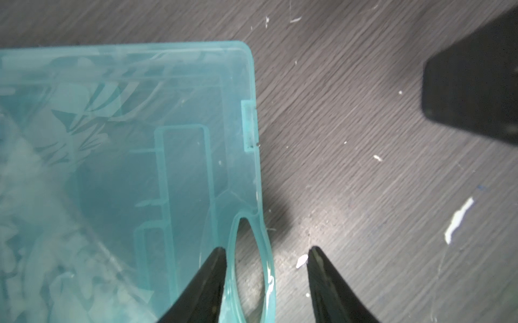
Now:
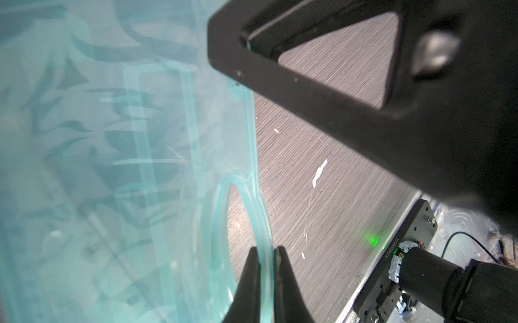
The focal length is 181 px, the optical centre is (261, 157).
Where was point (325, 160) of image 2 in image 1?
[470, 198]
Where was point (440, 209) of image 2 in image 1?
out of view
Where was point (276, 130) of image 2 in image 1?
[377, 157]
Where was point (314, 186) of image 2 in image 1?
[448, 242]
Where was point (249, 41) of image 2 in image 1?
moved
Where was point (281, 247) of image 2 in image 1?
moved
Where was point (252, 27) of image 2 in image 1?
moved
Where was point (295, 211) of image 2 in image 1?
[414, 281]
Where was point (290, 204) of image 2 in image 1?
[404, 269]
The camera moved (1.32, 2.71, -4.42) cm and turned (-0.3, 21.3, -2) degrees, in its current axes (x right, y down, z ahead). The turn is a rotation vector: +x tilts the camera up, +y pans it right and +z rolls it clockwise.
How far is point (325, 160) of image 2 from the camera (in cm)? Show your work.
Match in image 1: (470, 198)
Lens distortion: small
With the camera's turn undone = (470, 198) rotated by (0.3, -21.3, 2) degrees = (355, 191)
Shift in y = 191 - 160 = 31 px
Pixels from centre = 191 - 157 = 34 px
Depth = (focal length · move down - pixels from centre · move ahead) / shift = (181 · 2.71 - 34 · (-4.42)) / 31 = (490.51 - (-150.28)) / 31 = 640.79 / 31 = 20.7 cm
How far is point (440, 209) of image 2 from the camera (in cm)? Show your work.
Match in image 1: out of view, so can't triangulate
Depth by eye ≈ 32.6 cm
